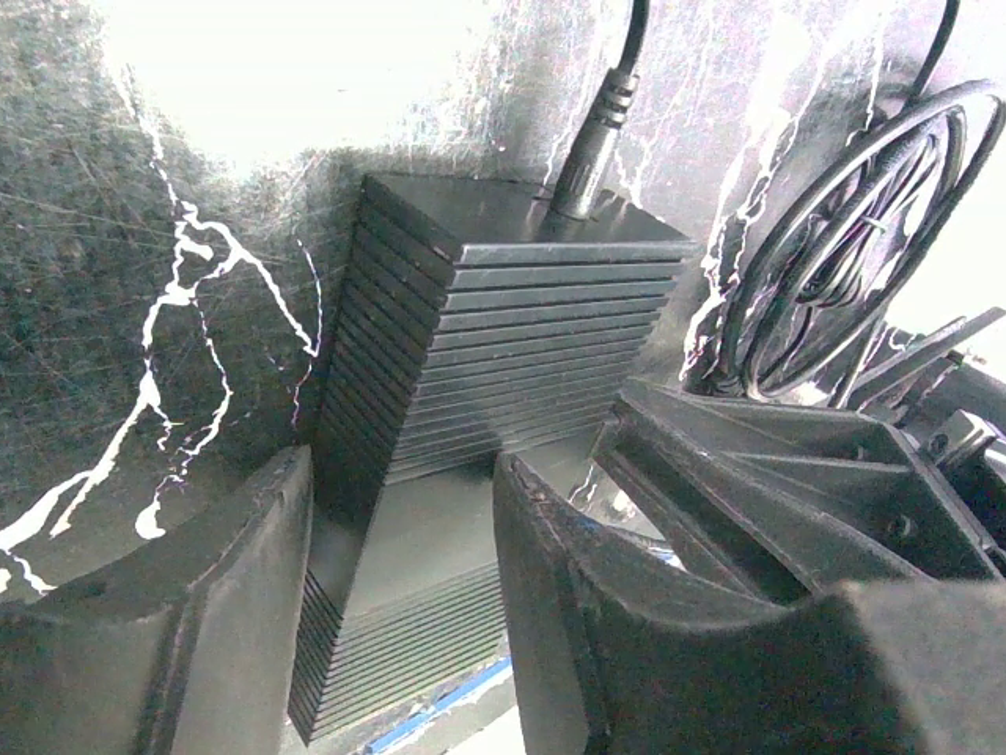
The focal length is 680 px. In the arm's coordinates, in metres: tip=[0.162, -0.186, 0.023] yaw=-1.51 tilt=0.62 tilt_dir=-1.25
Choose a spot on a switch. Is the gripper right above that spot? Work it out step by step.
Switch: pixel (481, 346)
Going straight down, the gripper lands at: (401, 464)
Error right in the image ~ 0.009 m
Error up in the image ~ 0.037 m
Image right, in the arm's axes = (cos(yaw), sin(yaw)) = (cos(-1.51), sin(-1.51)) = (0.061, -0.998)
Image up, in the arm's axes = (-sin(yaw), cos(yaw)) = (0.998, 0.061)
Move = error right * image right + error up * image up = 0.009 * (0.061, -0.998) + 0.037 * (0.998, 0.061) = (0.037, -0.007) m
Goal = tip + move = (0.162, -0.186) + (0.037, -0.007) = (0.199, -0.193) m
Distance to move = sqrt(0.037**2 + (-0.007)**2) = 0.038 m
Lined up (within 0.02 m)? 0.038 >= 0.02, so no
